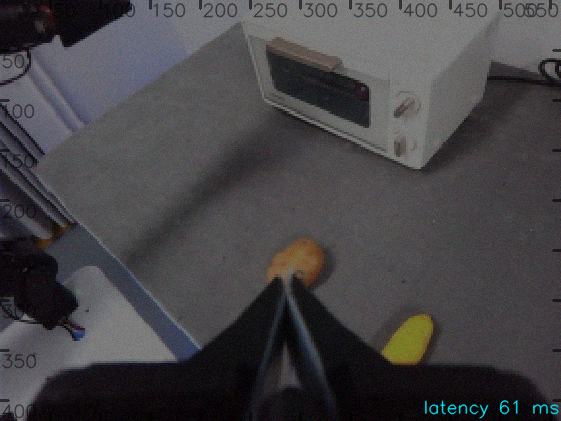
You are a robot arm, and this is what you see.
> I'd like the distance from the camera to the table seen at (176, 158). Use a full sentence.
The table seen at (176, 158) has a depth from the camera of 0.790 m.
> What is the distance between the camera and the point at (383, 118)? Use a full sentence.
The photo places the point at (383, 118) at a depth of 0.610 m.
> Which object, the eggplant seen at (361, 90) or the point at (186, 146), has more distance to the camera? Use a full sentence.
Of the two, the eggplant seen at (361, 90) and the point at (186, 146), the farther is the point at (186, 146).
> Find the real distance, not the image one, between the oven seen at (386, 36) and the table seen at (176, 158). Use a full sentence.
From the oven seen at (386, 36) to the table seen at (176, 158) it is 0.449 m.
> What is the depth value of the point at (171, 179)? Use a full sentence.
The camera sees the point at (171, 179) at a depth of 0.756 m.
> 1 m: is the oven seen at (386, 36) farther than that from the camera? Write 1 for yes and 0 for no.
0
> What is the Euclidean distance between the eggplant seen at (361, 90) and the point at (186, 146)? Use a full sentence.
The eggplant seen at (361, 90) and the point at (186, 146) are 0.383 m apart.
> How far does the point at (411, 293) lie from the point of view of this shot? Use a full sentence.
The z-distance from the camera to the point at (411, 293) is 0.547 m.
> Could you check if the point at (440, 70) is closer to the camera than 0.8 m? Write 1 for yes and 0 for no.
1
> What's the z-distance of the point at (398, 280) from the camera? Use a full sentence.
The point at (398, 280) appears at a camera distance of 0.562 m.
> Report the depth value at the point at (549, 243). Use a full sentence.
From the lens, the point at (549, 243) is about 0.558 m away.
